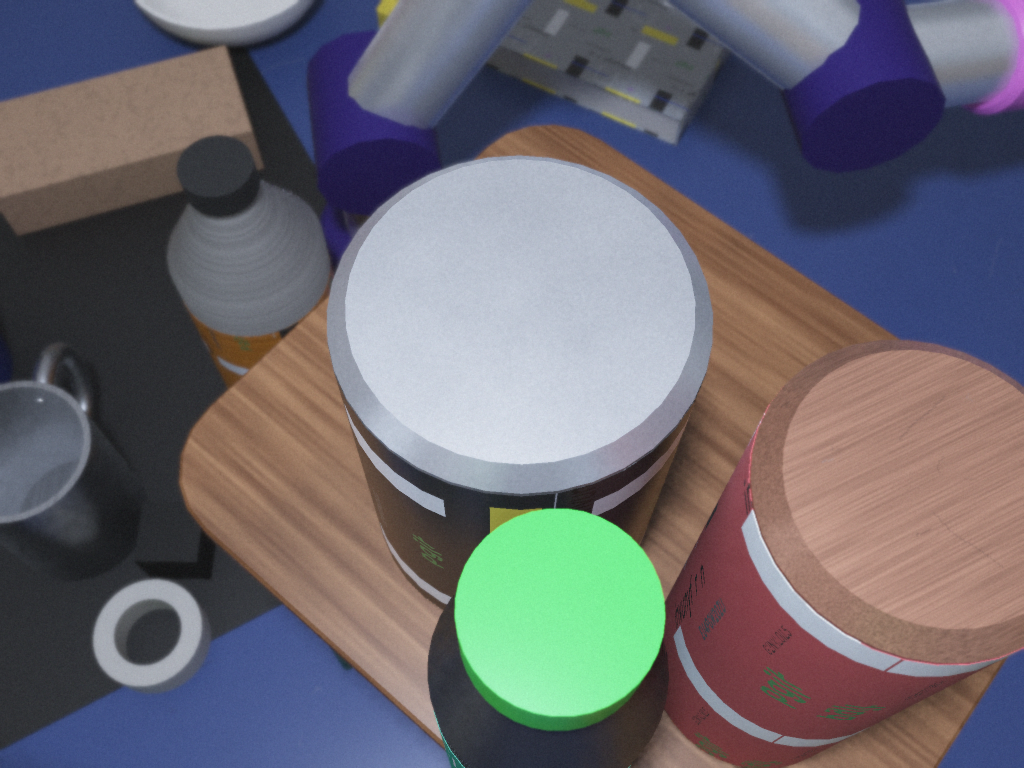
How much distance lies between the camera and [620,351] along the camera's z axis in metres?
0.203

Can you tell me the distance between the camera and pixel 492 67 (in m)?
0.703

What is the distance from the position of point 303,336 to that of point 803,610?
0.656 ft

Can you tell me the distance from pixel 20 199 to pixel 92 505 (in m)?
0.213

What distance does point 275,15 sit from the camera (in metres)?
0.661

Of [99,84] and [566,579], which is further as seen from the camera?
[99,84]

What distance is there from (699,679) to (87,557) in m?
0.386

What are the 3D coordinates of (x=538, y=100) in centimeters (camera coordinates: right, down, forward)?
(1.7, -17.9, 69.3)

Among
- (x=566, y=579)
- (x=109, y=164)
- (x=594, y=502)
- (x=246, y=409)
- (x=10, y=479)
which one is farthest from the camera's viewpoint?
(x=109, y=164)

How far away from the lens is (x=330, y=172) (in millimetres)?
509

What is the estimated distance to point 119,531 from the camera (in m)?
0.539

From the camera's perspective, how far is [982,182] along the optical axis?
0.669 meters

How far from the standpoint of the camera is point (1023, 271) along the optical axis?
2.105 feet

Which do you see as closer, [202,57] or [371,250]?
[371,250]

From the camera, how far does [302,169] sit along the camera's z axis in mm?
667

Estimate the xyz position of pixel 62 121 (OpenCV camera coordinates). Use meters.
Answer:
(-0.259, -0.151, 0.634)

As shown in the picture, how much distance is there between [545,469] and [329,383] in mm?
142

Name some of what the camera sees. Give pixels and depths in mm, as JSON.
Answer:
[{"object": "can", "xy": [853, 555], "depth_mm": 161}]
